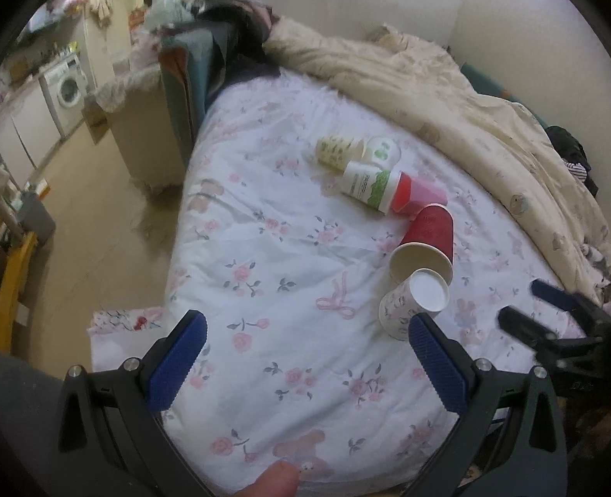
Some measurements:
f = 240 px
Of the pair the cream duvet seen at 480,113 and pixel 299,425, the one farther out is the cream duvet seen at 480,113.
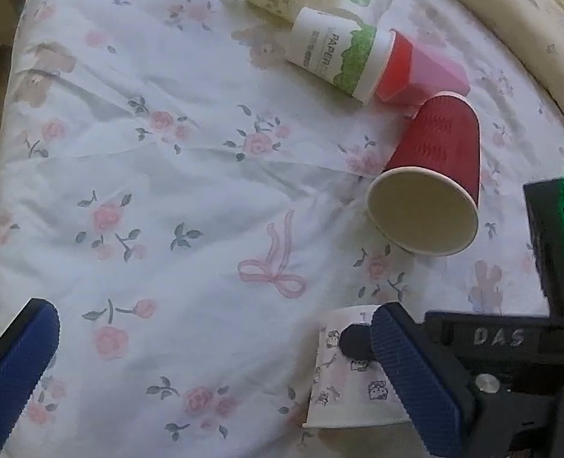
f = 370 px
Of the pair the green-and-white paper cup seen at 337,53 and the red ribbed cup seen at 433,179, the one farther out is the green-and-white paper cup.
